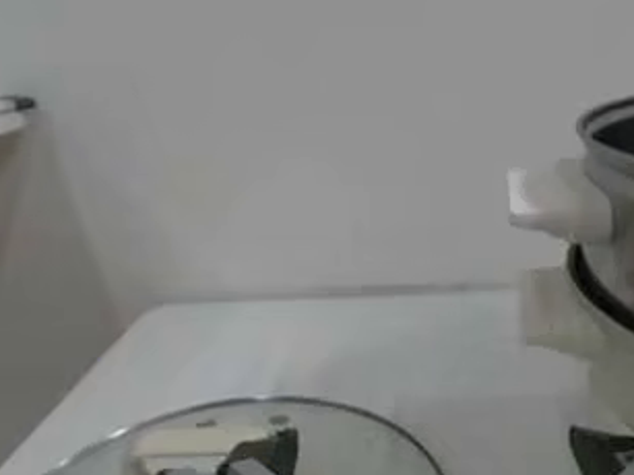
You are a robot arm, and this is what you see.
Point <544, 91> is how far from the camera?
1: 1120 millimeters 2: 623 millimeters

2

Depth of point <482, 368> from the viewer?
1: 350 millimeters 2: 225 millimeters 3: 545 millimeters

3

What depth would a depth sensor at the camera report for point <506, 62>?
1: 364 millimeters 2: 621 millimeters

2

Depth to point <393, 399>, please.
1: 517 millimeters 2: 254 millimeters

1

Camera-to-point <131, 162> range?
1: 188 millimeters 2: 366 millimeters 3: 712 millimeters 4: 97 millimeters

3

